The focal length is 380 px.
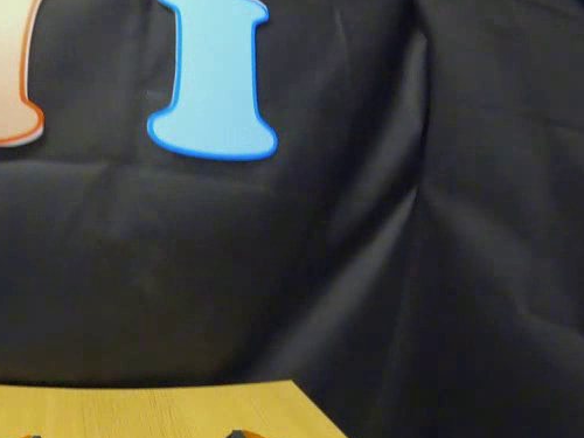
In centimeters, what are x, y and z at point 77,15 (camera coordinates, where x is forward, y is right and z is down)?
(33.8, -21.5, -29.6)

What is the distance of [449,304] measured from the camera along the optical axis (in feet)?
2.164

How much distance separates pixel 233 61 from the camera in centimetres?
45.8

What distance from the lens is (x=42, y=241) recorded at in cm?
33.3

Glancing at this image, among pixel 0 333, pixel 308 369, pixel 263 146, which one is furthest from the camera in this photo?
pixel 308 369

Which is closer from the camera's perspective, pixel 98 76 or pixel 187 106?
pixel 98 76

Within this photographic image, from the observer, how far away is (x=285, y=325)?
1.870 ft

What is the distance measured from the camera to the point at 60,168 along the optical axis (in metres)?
0.339

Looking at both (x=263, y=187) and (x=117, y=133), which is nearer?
(x=117, y=133)

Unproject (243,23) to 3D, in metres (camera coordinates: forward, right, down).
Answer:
(0.470, -0.035, -0.316)

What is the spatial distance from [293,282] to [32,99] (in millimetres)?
445

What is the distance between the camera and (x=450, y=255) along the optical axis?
2.203 ft

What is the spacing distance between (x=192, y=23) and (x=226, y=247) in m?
0.341

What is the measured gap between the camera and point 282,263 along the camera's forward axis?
0.528m

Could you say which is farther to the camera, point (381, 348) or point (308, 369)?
point (381, 348)

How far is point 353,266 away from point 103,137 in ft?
1.486

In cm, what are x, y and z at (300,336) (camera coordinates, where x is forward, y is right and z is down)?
(59.2, 2.3, 21.5)

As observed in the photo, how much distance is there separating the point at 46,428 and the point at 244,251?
349 mm

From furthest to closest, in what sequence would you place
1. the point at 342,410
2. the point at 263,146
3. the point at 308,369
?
the point at 342,410, the point at 308,369, the point at 263,146

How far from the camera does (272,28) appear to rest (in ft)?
1.634

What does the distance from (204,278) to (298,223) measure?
16.2 cm

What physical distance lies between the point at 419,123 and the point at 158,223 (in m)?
0.571

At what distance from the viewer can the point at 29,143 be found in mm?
316
